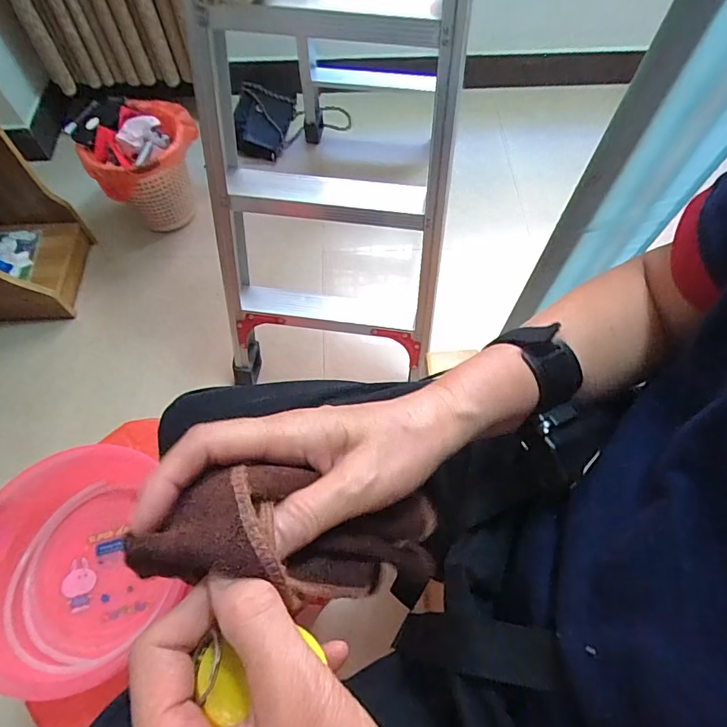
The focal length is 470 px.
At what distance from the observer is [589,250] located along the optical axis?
50.7 centimetres

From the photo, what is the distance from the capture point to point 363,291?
1330mm

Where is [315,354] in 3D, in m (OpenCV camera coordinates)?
(-0.121, -0.022, 1.183)

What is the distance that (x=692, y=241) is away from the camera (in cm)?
30.4

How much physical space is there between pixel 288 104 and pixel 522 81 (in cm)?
68.2

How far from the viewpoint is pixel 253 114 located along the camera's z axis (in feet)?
4.035

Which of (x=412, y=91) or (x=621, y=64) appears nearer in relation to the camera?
(x=412, y=91)

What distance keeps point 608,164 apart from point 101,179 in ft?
3.276

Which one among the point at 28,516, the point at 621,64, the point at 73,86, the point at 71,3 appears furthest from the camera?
the point at 621,64

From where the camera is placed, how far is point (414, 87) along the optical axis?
110.3 cm

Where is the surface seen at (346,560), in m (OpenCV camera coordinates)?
(-0.008, 0.096, 0.227)

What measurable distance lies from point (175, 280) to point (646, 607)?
1.185m

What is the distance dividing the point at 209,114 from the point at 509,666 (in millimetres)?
692

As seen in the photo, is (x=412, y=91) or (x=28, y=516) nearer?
(x=28, y=516)

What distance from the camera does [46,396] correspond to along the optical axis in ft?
3.302

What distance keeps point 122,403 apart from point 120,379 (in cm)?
5.5

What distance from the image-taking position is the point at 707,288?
27.8 centimetres

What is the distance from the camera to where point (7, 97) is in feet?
3.539

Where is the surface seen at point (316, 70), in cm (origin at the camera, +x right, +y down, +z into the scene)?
(-11.0, -68.3, 108.7)

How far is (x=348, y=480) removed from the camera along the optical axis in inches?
8.25

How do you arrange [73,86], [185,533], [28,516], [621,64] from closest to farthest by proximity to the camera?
[185,533]
[28,516]
[73,86]
[621,64]

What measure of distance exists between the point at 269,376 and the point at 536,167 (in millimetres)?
925

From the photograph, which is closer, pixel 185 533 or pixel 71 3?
pixel 185 533
